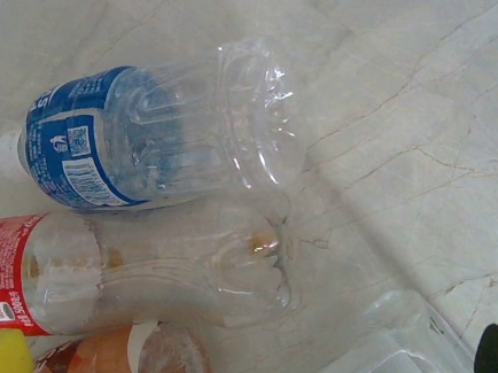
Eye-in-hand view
how far is the hand from the blue-label bottle at (x=154, y=133) at the finger tips
Measure in centimetres. Number only.

10.7

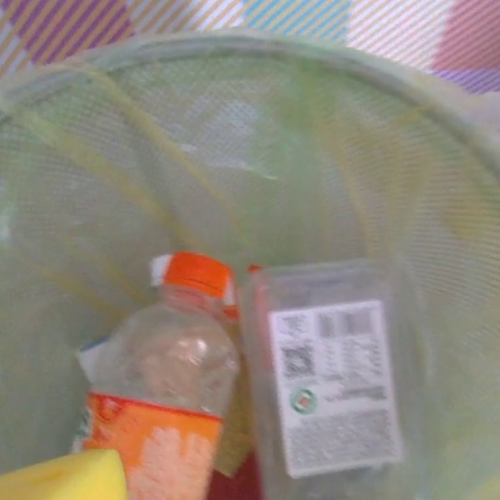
how far is the hand from the white-labelled bottle at (x=329, y=398) at the finger tips
Measure in centimetres. Number only.

17.5

